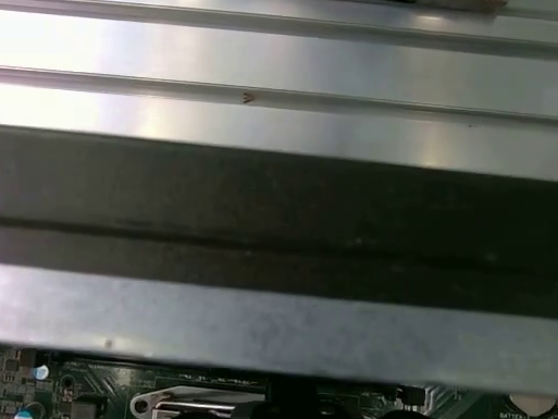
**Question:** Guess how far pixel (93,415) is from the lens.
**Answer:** 6.6 in

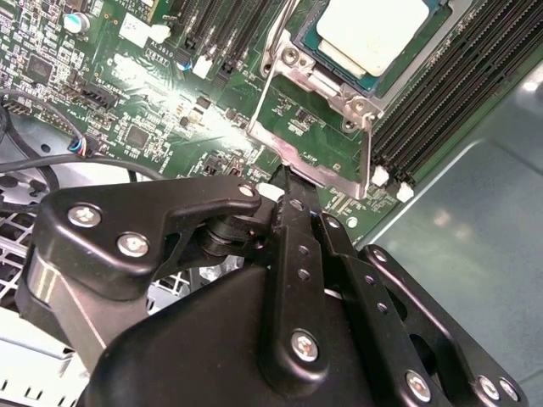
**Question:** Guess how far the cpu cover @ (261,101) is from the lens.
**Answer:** 7.2 in

